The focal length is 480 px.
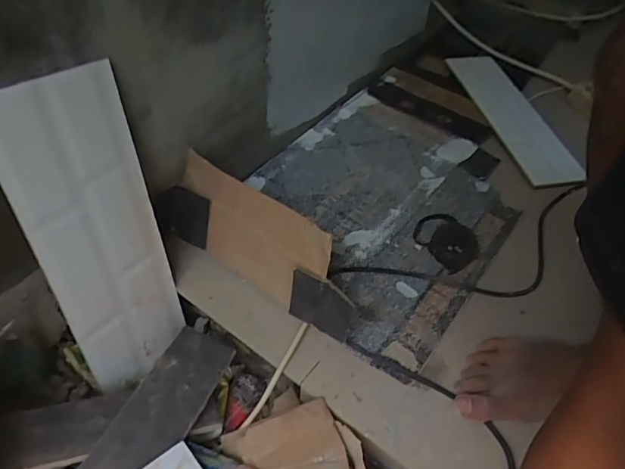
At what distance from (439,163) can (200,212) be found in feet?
1.468

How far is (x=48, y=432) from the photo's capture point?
20.24 inches

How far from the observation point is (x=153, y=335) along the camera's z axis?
0.644 meters

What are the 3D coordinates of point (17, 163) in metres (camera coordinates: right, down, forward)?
(-0.262, -0.063, 0.428)

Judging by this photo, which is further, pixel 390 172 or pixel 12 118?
pixel 390 172

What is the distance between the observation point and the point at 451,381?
0.594 meters

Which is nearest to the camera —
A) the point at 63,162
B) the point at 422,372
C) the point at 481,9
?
the point at 63,162

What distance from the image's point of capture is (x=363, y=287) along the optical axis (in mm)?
672

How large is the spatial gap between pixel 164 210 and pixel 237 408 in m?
0.269

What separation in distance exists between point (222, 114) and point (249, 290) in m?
0.249

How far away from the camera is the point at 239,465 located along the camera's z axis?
0.541 m

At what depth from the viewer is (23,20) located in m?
0.389

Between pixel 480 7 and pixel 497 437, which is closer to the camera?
pixel 497 437

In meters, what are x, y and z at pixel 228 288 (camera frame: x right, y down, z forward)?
(-0.114, 0.074, 0.658)

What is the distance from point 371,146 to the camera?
0.873 meters

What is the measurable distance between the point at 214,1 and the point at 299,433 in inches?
18.78

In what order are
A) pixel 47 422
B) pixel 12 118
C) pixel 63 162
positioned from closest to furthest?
pixel 12 118
pixel 63 162
pixel 47 422

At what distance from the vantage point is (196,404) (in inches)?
21.91

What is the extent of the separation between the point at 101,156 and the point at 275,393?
347mm

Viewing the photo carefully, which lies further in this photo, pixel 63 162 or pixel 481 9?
pixel 481 9

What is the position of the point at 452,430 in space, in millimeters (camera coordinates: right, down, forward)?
(157, 220, 543)

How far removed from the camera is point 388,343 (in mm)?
619

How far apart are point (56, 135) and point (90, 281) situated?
0.560 feet
